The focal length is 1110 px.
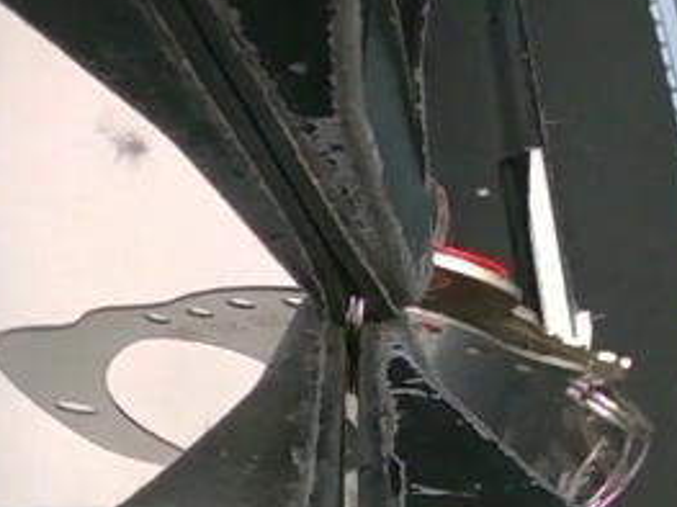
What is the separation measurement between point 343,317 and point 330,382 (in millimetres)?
21

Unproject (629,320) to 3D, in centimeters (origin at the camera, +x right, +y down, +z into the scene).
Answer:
(11.5, 2.6, 43.8)

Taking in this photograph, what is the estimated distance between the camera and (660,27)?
482 mm

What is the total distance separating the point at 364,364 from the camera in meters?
0.118

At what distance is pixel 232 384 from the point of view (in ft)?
1.452

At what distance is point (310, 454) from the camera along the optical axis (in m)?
0.092

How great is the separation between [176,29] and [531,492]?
4.5 cm

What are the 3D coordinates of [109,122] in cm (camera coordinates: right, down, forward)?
(-9.9, -5.7, 48.2)

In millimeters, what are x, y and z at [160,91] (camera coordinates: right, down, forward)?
(-15, -14, 96)

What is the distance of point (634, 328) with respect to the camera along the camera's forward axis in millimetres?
436

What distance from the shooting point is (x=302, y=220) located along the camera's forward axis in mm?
113

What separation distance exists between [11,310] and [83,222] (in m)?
0.046

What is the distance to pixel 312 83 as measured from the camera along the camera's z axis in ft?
0.308

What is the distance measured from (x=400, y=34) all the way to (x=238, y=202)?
0.029 metres

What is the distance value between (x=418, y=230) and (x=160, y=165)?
0.360 m

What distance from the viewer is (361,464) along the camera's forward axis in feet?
0.305

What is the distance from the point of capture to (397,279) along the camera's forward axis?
0.125 metres
